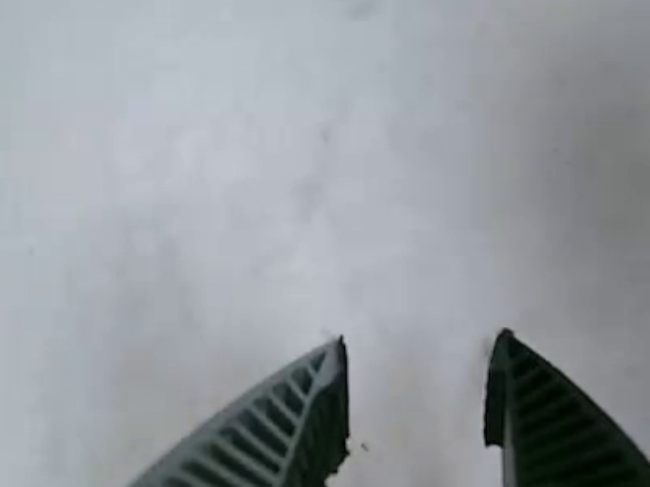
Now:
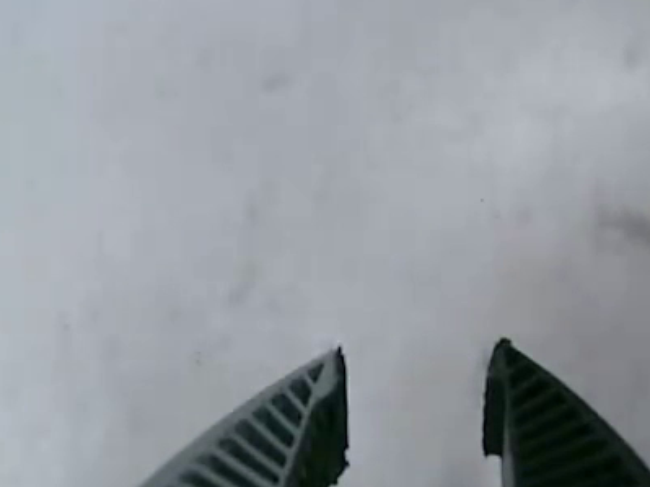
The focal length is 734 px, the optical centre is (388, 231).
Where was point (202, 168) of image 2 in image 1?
[271, 107]
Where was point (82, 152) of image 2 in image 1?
[151, 78]
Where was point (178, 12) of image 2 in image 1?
out of view
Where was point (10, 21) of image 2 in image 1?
out of view
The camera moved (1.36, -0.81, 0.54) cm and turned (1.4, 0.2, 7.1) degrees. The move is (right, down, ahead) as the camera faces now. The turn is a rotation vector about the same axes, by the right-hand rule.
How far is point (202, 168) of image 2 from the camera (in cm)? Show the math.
Same point in image 1: (271, 107)
Lens distortion: small
Without the rotation = (271, 107) rotated by (-1.4, -0.2, -7.1) degrees = (256, 141)
Disparity in x = 256 - 202 = 54 px
Pixels from centre = 256 - 388 = -132 px
Depth = (focal length * move right - pixels from centre * move ahead) / disparity = (734 * 1.36 - (-132) * 0.54) / 54 = (998.24 - (-71.28)) / 54 = 1069.52 / 54 = 19.8 cm
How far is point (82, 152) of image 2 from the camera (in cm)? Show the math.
Same point in image 1: (151, 78)
Lens distortion: small
Without the rotation = (151, 78) rotated by (-1.4, -0.2, -7.1) degrees = (133, 127)
Disparity in x = 133 - 82 = 51 px
Pixels from centre = 133 - 388 = -255 px
Depth = (focal length * move right - pixels from centre * move ahead) / disparity = (734 * 1.36 - (-255) * 0.54) / 51 = (998.24 - (-137.7)) / 51 = 1135.94 / 51 = 22.3 cm
